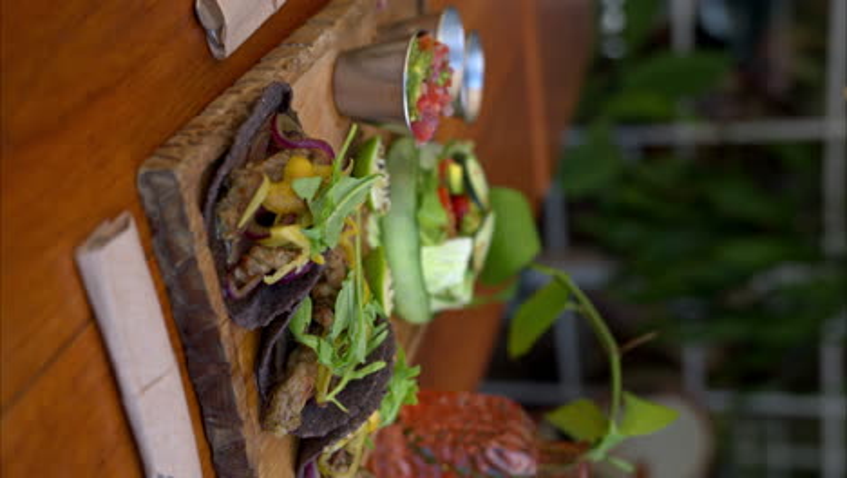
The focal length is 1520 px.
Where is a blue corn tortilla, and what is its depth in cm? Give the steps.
Location: (216, 191)
Opposite edges: (257, 326), (265, 89)
Span in pixels = √((265 - 257)² + (326 - 89)²) = 237 px
True span ≈ 13.4 cm
Distance from the camera = focal length × true span / span in pixels = 1520 × 13.4 / 237 = 85.9 cm
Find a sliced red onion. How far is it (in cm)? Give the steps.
Location: (301, 142)
Opposite edges: (272, 134), (333, 152)
Span in pixels = √((333 - 272)² + (152 - 134)²) = 64 px
True span ≈ 3.7 cm
Distance from the camera = focal length × true span / span in pixels = 1520 × 3.7 / 64 = 87.9 cm
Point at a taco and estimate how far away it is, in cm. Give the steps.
Location: (274, 212)
Opposite edges: (257, 326), (290, 89)
Span in pixels = √((290 - 257)² + (326 - 89)²) = 239 px
True span ≈ 13.4 cm
Distance from the camera = focal length × true span / span in pixels = 1520 × 13.4 / 239 = 85.2 cm
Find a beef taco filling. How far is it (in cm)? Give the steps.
Location: (270, 209)
Opposite edges: (243, 296), (292, 118)
Span in pixels = √((292 - 243)² + (296 - 118)²) = 185 px
True span ≈ 10.2 cm
Distance from the camera = focal length × true span / span in pixels = 1520 × 10.2 / 185 = 83.8 cm
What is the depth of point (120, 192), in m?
0.78
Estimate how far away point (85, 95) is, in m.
0.76
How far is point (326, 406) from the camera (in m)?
0.95
